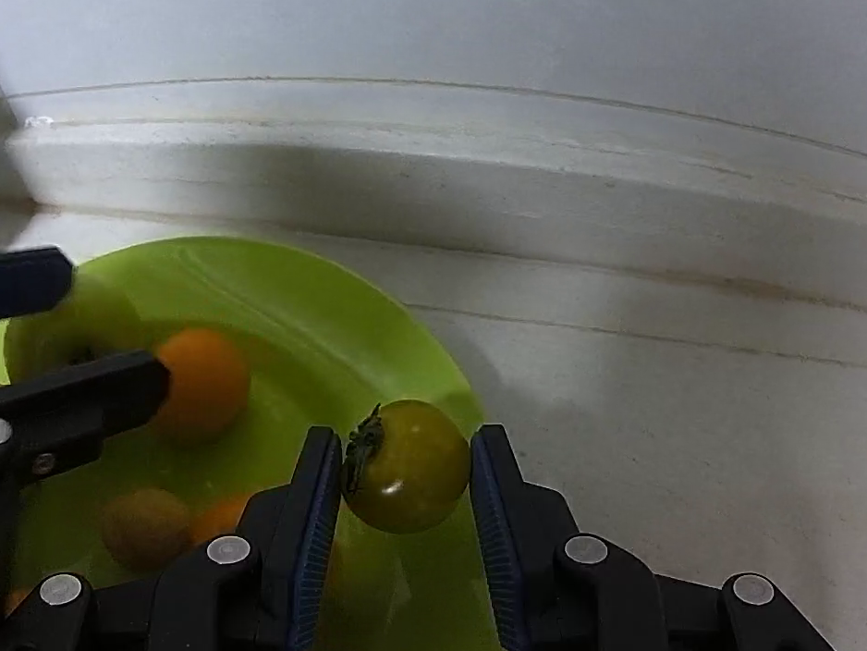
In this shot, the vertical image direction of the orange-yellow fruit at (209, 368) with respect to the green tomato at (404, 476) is up.
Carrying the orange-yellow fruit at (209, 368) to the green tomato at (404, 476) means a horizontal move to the right in the frame.
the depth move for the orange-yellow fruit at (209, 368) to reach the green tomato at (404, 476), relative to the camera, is closer
